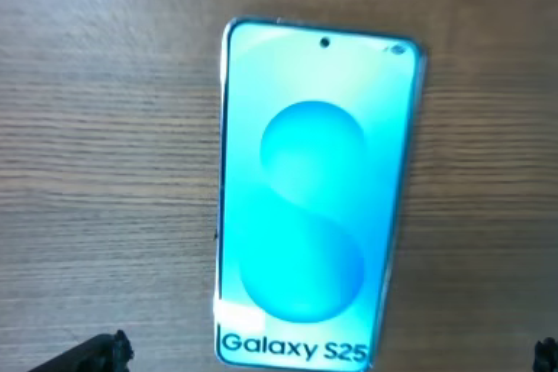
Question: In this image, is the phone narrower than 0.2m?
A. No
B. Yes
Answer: B.

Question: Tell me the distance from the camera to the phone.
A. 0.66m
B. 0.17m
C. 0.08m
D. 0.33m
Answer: B.

